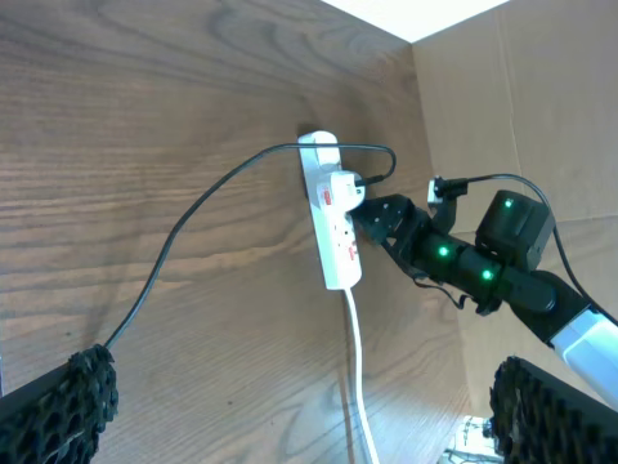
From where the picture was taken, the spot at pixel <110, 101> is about 35 centimetres away.
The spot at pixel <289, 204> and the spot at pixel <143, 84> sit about 21 centimetres from each other.
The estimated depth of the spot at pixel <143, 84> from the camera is 38 centimetres.
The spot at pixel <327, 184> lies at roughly 51 centimetres from the camera.
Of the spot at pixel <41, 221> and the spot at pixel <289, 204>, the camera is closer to the spot at pixel <41, 221>.
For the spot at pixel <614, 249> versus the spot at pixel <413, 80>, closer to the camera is the spot at pixel <614, 249>.
